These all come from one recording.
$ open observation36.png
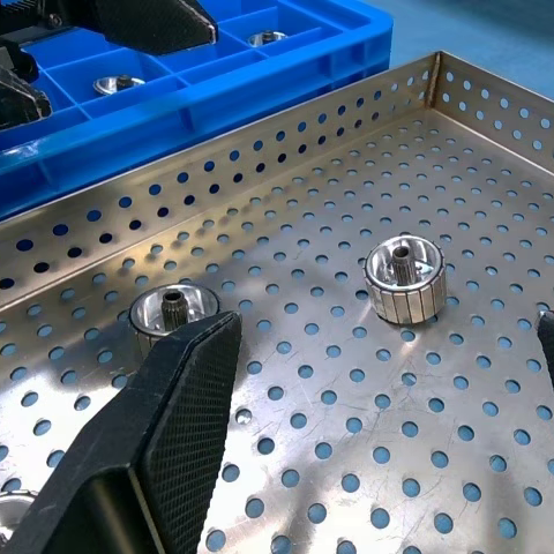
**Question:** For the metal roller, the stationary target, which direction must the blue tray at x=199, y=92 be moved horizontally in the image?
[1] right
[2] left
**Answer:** [1]

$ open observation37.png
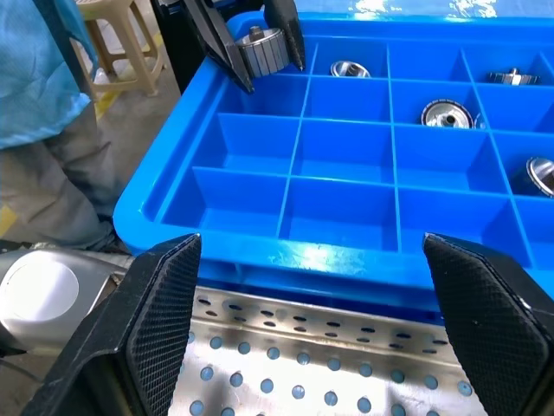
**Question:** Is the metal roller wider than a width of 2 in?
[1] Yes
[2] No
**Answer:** [2]

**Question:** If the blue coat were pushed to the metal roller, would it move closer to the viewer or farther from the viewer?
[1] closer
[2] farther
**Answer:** [1]

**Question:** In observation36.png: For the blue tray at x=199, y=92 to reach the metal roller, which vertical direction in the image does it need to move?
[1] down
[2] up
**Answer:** [1]

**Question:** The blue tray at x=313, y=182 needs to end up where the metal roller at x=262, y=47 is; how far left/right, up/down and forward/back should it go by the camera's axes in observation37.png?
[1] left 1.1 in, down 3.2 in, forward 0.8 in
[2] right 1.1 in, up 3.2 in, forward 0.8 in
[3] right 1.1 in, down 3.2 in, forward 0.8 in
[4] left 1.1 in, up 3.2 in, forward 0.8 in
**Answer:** [4]

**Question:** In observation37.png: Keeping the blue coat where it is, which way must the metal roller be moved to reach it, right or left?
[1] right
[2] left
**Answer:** [2]

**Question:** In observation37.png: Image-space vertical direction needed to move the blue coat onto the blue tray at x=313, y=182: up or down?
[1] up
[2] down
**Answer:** [2]

